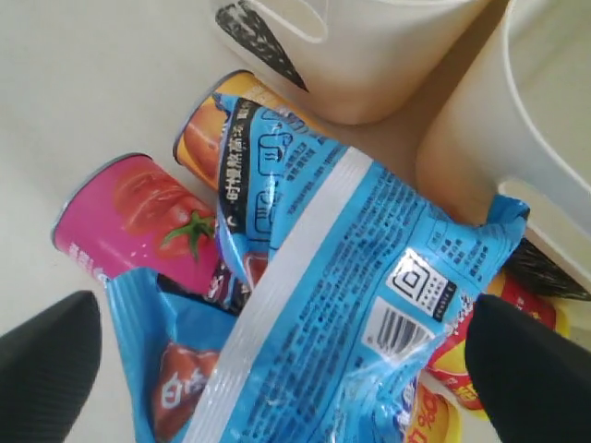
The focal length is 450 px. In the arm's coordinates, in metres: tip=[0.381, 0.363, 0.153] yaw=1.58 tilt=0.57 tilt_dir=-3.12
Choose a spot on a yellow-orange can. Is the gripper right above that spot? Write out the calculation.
Yellow-orange can: at (196, 149)
Spot straight below the gripper: (289, 310)
Offset right in the image: about -0.048 m
Offset up in the image: about 0.078 m
Image right, in the arm's axes = (cos(yaw), sin(yaw)) = (cos(1.58), sin(1.58)) = (-0.009, 1.000)
Image up, in the arm's axes = (-sin(yaw), cos(yaw)) = (-1.000, -0.009)
Move = offset right * image right + offset up * image up = -0.048 * (-0.009, 1.000) + 0.078 * (-1.000, -0.009) = (-0.078, -0.049) m
Goal = tip + move = (0.381, 0.363) + (-0.078, -0.049) = (0.303, 0.314) m
Length of the move = sqrt((-0.078)^2 + (-0.049)^2) = 0.092 m
Lined up (within 0.02 m)? 0.092 >= 0.02, so no
